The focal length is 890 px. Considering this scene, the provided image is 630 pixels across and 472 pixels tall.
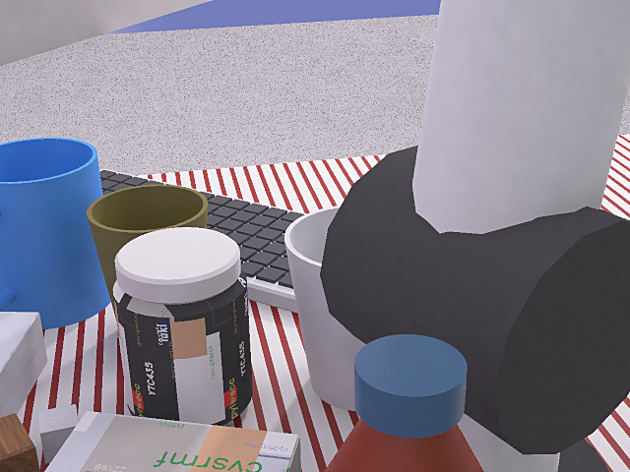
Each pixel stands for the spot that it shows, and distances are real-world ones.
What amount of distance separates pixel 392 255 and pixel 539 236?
63 millimetres

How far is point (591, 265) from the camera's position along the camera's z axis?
32.9 cm

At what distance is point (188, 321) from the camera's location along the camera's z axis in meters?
0.470

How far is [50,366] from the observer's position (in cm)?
57.4

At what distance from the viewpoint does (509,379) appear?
0.324 metres

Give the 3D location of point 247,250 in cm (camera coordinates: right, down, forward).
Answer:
(-5.2, 1.1, 68.5)

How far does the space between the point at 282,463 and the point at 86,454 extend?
0.099 meters

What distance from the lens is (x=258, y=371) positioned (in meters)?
0.566

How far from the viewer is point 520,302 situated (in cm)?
31.5

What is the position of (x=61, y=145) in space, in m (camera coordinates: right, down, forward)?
(-0.185, -0.067, 0.647)

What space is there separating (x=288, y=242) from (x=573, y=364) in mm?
202

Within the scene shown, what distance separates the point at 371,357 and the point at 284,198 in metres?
0.584

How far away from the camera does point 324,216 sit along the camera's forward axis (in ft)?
1.790

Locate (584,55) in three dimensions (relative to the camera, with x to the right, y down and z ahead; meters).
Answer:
(0.095, -0.064, 0.315)

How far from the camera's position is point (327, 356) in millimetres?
512

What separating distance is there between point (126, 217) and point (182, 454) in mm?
209

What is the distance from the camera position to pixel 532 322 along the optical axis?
31.9cm

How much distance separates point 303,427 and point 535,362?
8.41 inches
